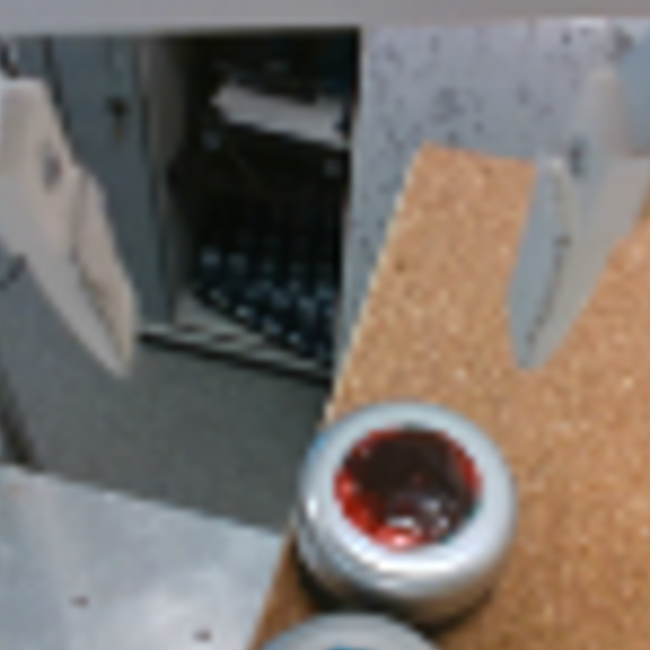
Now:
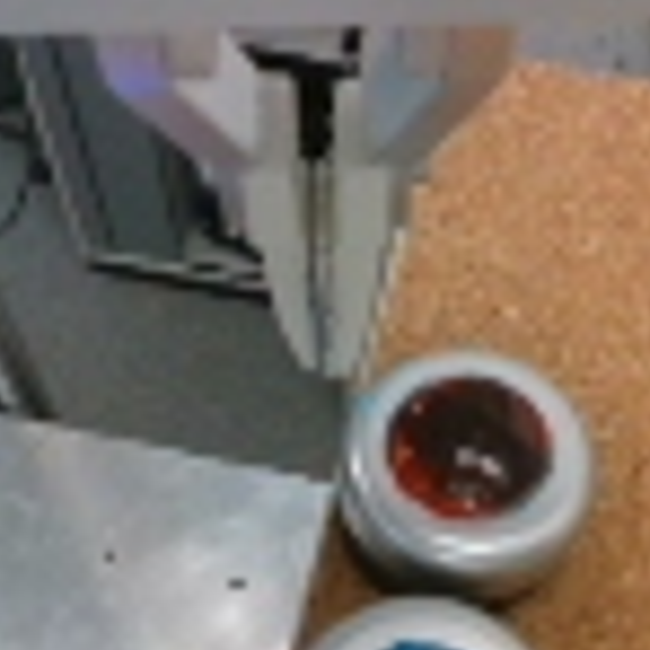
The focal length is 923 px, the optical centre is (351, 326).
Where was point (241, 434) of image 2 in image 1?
[218, 496]
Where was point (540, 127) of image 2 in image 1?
[497, 213]
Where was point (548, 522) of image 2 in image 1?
[474, 554]
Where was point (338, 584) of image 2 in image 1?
[289, 607]
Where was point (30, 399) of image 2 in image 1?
[15, 446]
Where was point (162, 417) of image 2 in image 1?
[141, 475]
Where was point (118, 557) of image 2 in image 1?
[89, 605]
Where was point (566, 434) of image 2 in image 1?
[494, 480]
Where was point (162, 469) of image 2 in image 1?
[138, 520]
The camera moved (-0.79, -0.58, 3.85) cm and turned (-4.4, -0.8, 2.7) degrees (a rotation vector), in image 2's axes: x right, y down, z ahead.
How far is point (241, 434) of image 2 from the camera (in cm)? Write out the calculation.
In image 1: (218, 496)
Lens distortion: small
Without the rotation = (218, 496) rotated by (4.4, 0.8, -2.7) degrees = (239, 429)
Disparity in y = 429 - 434 = -5 px, too small to triangulate
Depth ≈ 179.7 cm
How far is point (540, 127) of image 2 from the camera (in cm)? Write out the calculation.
In image 1: (497, 213)
Lens distortion: small
Without the rotation = (497, 213) rotated by (4.4, 0.8, -2.7) degrees = (505, 133)
Disparity in x = 505 - 540 = -35 px
Pixels from centre = 505 - 351 = 154 px
Depth = (focal length * move right - pixels from centre * move ahead) / disparity = (923 * (-0.79) - 154 * 3.85) / (-35) = (-729.17 - 592.9) / (-35) = -1322.07 / (-35) = 37.8 cm
